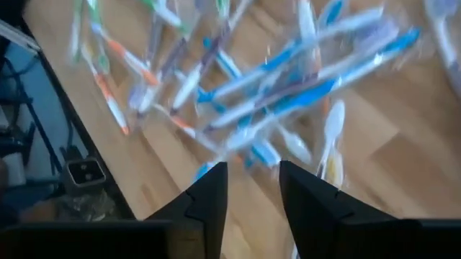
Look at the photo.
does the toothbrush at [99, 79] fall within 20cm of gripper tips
no
